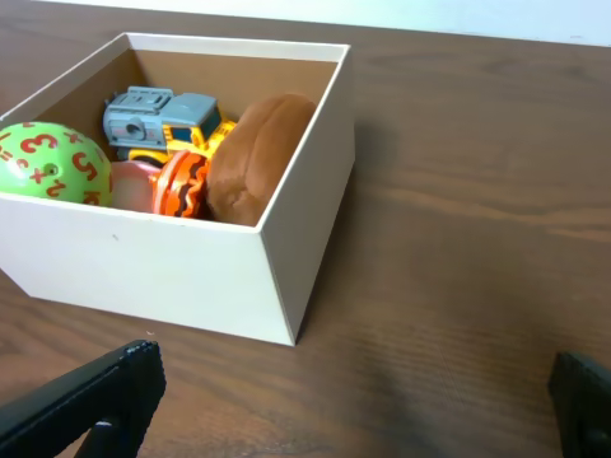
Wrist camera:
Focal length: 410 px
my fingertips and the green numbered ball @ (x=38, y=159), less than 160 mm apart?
No
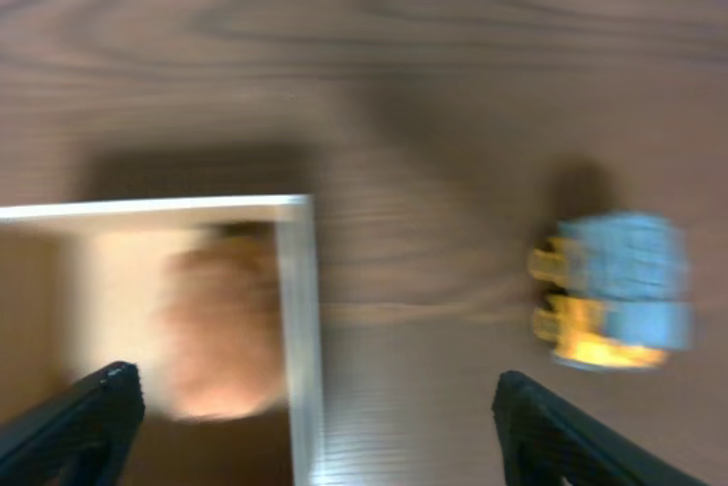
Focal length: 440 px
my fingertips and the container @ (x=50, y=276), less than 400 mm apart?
Yes
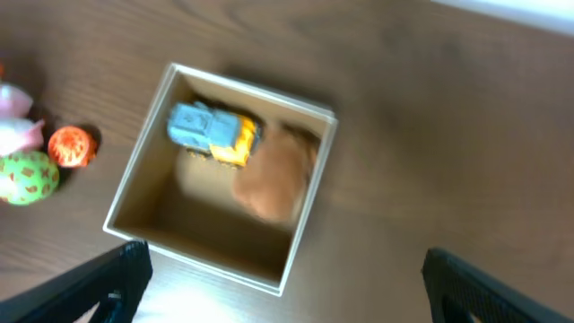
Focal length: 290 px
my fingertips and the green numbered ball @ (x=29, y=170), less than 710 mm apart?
Yes
